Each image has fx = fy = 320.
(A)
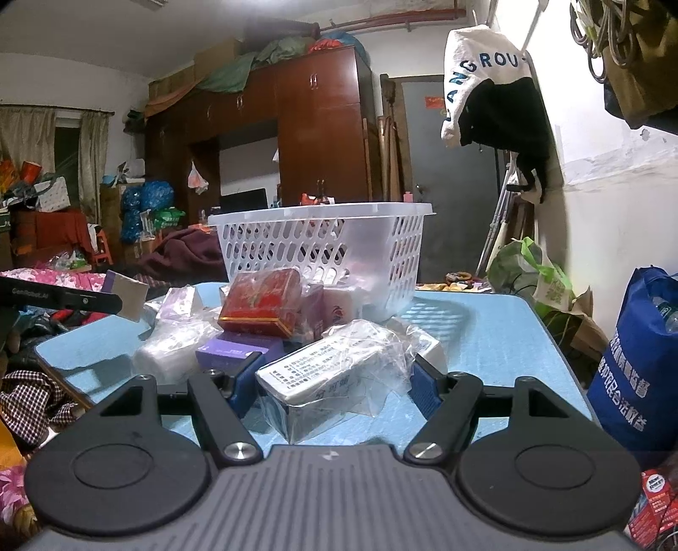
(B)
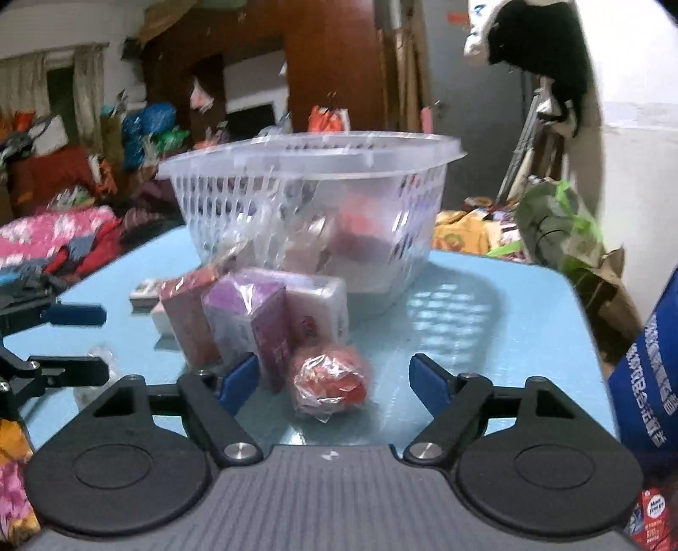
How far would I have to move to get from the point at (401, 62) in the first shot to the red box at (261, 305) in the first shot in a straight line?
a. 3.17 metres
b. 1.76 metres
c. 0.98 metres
a.
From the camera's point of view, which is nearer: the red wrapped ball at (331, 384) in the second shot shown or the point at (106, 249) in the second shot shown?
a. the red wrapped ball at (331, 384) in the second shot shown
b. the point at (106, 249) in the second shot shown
a.
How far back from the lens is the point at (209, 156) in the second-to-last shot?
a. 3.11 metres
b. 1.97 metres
a.
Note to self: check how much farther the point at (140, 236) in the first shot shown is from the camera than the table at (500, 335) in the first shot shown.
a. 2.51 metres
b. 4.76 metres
a.
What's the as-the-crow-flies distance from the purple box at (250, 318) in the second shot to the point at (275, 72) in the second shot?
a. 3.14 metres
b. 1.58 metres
a.
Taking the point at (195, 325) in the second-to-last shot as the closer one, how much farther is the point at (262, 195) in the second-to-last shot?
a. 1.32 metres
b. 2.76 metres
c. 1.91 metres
b.
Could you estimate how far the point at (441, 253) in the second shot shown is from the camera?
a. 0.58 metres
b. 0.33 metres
b.
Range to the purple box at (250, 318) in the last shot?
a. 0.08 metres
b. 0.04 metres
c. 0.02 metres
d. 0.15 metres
d.
